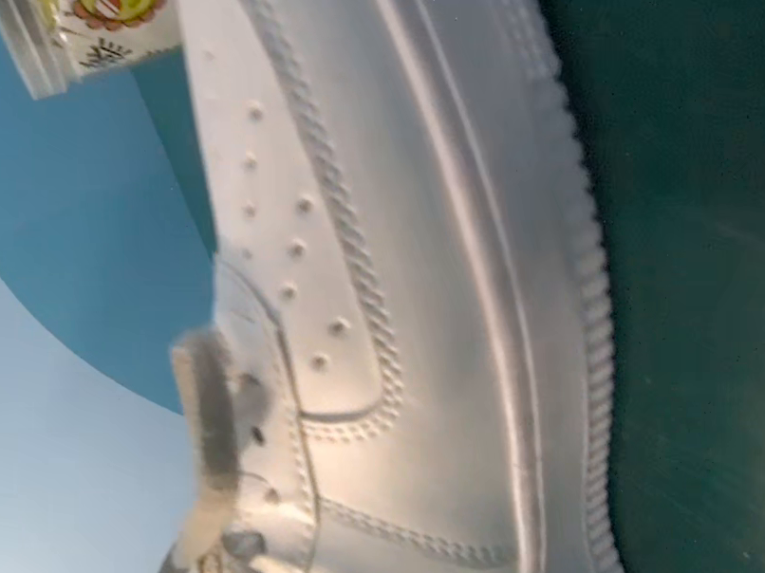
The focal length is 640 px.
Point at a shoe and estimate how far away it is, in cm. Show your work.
Location: (398, 546)
Edges: (195, 433), (610, 356)
Apparent size = √((610 − 195)² + (433 − 356)²) = 422 px
Real size ≈ 8.3 cm
Depth = focal length × real size / apparent size = 640 × 8.3 / 422 = 12.6 cm
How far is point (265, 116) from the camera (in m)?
0.106
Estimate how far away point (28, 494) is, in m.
0.695
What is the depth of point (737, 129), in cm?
9.0
